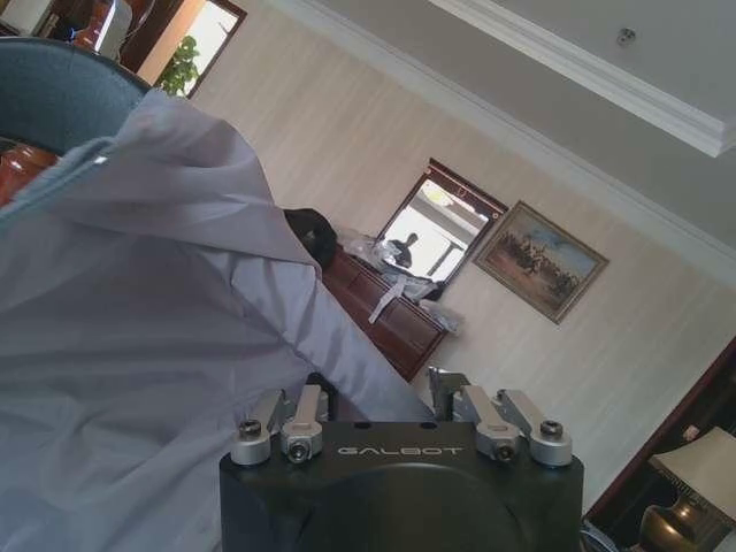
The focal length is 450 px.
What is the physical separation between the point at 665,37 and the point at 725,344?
88.70 inches

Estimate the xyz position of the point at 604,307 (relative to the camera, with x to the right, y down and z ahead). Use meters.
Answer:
(1.827, 0.217, 3.381)

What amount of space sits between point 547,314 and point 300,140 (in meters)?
2.60

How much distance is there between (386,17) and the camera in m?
3.46

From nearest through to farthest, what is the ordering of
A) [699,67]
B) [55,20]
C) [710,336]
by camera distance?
[699,67] → [710,336] → [55,20]

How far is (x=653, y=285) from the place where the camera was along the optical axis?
330.5cm

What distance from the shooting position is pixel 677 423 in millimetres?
3110

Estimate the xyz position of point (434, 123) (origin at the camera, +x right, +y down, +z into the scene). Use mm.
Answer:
(607, -1319, 3812)

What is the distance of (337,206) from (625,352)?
8.402 ft

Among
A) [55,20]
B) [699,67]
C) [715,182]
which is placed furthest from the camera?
[55,20]

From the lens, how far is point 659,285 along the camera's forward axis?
3296 mm

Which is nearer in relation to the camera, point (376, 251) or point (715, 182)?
point (715, 182)

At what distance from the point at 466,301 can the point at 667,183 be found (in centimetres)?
159.6

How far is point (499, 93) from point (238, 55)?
255.6 cm

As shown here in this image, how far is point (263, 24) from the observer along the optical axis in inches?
169.27

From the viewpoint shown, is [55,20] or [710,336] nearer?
[710,336]

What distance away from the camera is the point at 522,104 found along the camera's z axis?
3.29 metres

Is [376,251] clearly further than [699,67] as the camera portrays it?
Yes

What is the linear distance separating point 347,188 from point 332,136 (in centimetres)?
50.5

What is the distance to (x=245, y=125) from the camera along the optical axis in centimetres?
419.5

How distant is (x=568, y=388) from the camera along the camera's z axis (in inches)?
133.95

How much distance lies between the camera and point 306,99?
162.41 inches

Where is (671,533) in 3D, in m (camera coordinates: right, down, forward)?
(1.378, 1.137, 1.992)
